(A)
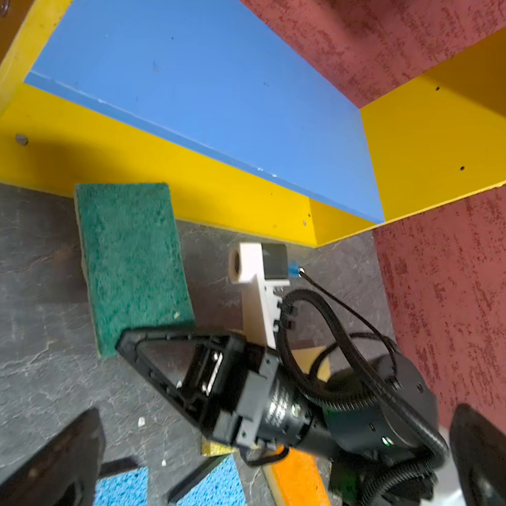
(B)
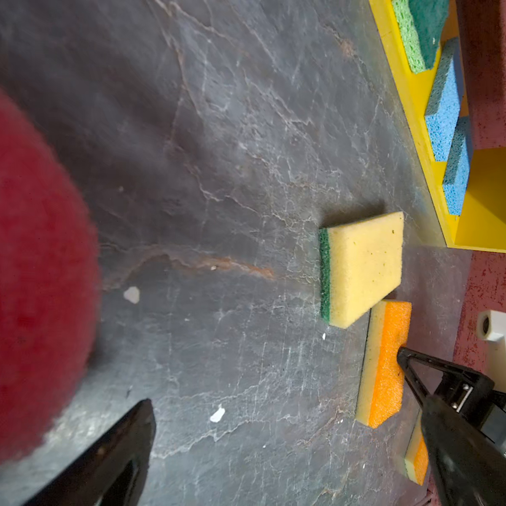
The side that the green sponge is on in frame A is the left.
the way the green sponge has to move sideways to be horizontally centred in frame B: left.
